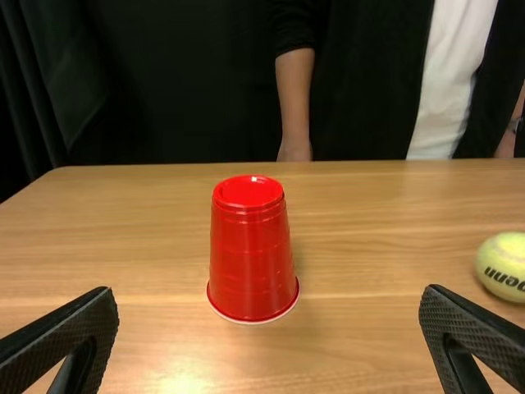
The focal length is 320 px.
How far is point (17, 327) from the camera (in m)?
0.292
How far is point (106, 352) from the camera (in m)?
0.076
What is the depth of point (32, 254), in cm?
38.8
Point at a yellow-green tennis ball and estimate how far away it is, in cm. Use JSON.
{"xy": [504, 266], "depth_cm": 28.7}
